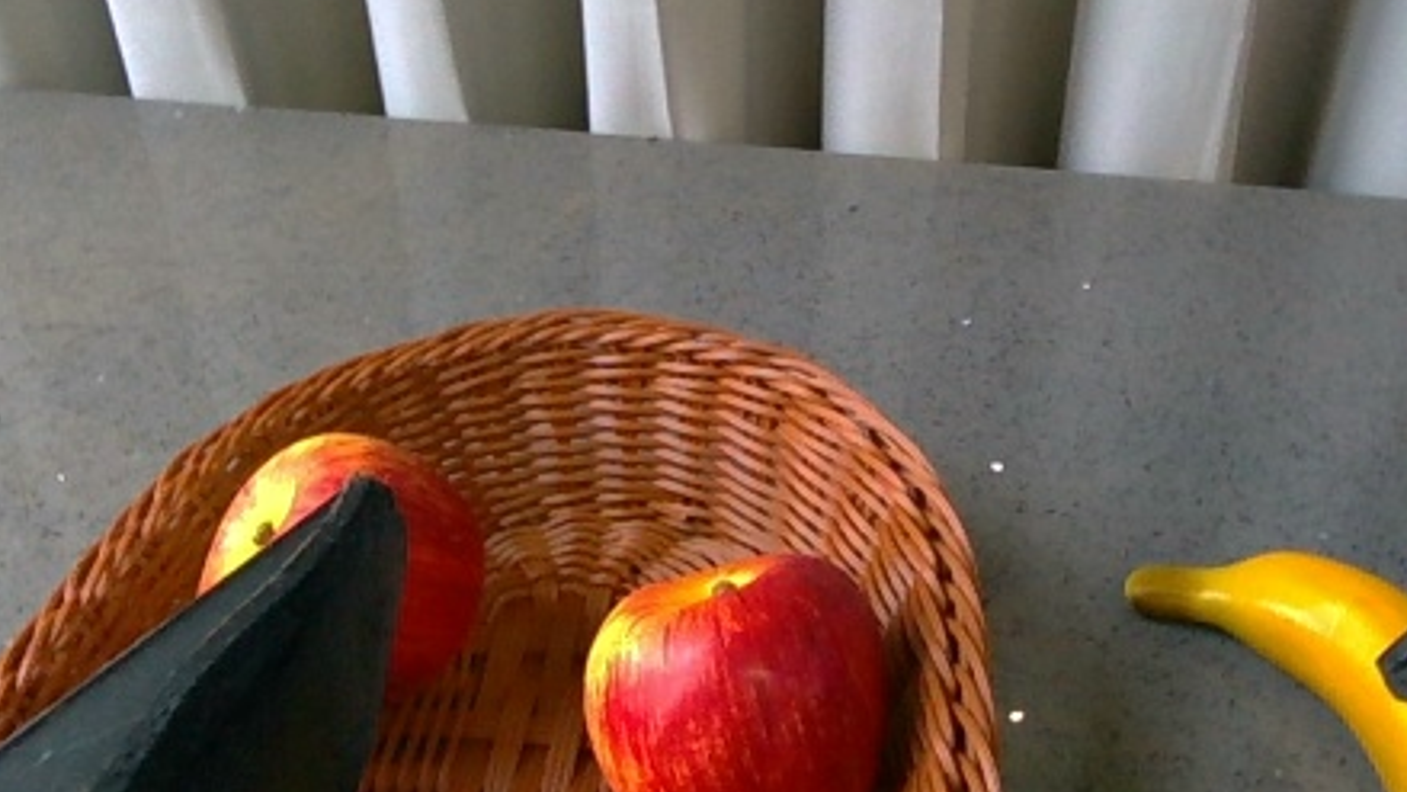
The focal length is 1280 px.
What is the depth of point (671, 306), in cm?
57.1
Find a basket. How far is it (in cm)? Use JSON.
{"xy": [626, 447], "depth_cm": 43.4}
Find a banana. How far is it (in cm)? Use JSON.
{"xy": [1312, 614], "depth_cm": 38.3}
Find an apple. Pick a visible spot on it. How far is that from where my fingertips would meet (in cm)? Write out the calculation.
Where the fingertips would meet: pixel (904, 524), depth ≈ 10.2 cm
Apple: pixel (735, 687), depth ≈ 28.2 cm
Forward = object depth − fingertip depth = 28.2 − 10.2 = 18.0 cm
Right of the fingertips ≈ -2.1 cm
Down from the fingertips ≈ 7.4 cm
Straight-line distance = √(forward² + right² + down²) = √(18.0² + (-2.1)² + 7.4²) = 19.6 cm
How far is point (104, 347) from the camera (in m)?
0.542
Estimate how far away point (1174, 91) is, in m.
0.650
